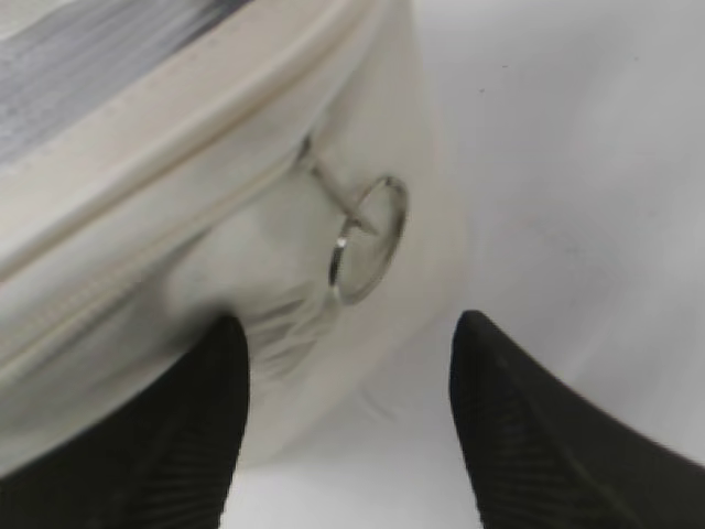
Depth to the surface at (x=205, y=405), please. approximately 0.091 m
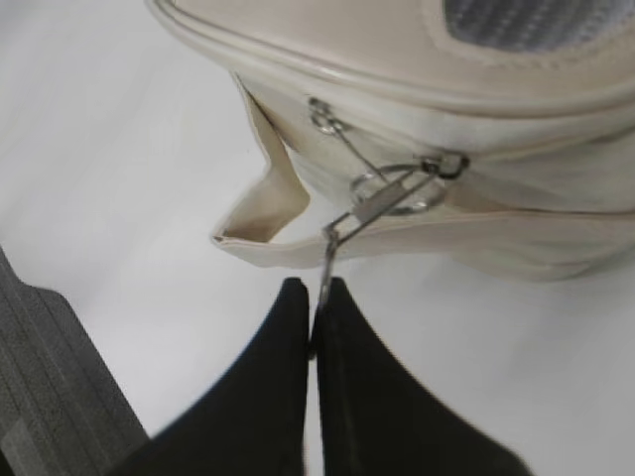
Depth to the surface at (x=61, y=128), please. approximately 0.345 m
